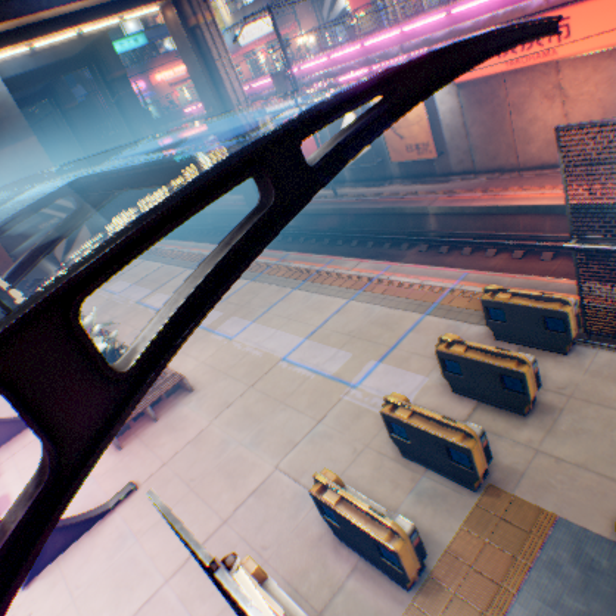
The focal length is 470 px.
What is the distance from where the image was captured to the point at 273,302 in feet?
58.8

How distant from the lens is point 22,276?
9.55 metres

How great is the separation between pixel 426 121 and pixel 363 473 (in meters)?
16.1

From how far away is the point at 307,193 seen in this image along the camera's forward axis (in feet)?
16.6

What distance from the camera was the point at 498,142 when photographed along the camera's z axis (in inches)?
763

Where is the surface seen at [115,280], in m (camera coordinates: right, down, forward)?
(-11.55, -1.71, 28.01)

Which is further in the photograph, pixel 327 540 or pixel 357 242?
pixel 357 242

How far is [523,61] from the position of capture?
54.9 feet

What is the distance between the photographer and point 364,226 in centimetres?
2367

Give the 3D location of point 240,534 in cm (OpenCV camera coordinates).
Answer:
(-136, 452, 981)

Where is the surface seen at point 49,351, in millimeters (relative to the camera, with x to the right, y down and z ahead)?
(-2020, 329, 3669)

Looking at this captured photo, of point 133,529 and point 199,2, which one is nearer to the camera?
point 133,529

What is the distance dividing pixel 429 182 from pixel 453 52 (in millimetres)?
17125

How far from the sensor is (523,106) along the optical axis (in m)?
17.9

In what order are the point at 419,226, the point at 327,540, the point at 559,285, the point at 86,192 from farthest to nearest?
the point at 419,226, the point at 559,285, the point at 86,192, the point at 327,540

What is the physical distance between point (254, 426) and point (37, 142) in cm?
2634

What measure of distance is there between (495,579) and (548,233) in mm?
13095

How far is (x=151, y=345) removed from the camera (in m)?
4.13

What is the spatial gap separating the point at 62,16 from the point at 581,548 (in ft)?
88.5

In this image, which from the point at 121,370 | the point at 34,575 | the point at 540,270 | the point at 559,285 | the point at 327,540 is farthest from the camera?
the point at 540,270

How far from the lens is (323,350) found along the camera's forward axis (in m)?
14.1

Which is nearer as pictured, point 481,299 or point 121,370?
point 121,370

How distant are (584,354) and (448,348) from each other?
2991mm
